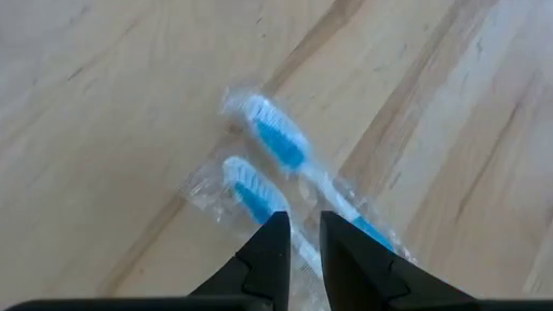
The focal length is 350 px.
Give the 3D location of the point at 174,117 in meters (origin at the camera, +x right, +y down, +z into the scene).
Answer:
(-0.035, -0.013, 0.118)

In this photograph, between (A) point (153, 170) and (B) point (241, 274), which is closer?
(B) point (241, 274)

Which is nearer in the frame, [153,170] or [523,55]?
[153,170]

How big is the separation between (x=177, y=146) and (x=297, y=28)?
0.219 ft

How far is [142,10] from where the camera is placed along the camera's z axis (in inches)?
4.52

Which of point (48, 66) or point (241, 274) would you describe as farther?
point (48, 66)

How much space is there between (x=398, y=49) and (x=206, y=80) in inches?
3.62

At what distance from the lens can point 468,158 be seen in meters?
0.179

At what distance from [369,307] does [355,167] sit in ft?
0.288

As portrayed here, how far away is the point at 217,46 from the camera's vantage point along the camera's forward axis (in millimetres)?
125

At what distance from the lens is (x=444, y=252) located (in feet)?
0.556

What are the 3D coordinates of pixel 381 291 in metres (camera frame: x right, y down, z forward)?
(0.019, 0.024, 0.061)

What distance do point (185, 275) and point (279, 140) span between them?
0.058 meters

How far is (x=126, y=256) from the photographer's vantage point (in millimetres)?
109

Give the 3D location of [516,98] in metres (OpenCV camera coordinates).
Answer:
(0.135, -0.032, 0.199)

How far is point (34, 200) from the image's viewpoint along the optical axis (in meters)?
0.099

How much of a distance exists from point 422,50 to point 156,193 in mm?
138

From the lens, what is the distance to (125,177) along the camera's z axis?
110 millimetres

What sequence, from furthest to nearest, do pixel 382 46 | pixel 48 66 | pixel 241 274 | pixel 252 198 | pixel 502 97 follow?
pixel 502 97, pixel 382 46, pixel 252 198, pixel 48 66, pixel 241 274

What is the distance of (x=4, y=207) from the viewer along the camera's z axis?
9.6 cm

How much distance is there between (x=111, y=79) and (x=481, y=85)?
0.178 meters

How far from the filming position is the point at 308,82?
0.461 feet

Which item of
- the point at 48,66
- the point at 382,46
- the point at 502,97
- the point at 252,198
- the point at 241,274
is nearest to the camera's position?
the point at 241,274
